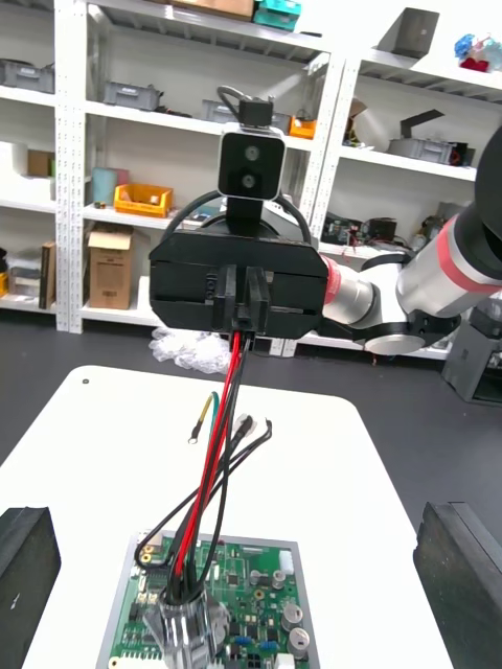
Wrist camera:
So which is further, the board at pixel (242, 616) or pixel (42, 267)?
pixel (42, 267)
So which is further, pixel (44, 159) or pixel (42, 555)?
pixel (44, 159)
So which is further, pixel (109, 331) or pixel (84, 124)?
pixel (109, 331)
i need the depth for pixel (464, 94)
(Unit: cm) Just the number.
281
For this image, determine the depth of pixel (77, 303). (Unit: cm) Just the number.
273
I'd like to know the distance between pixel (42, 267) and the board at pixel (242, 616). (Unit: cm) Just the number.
265
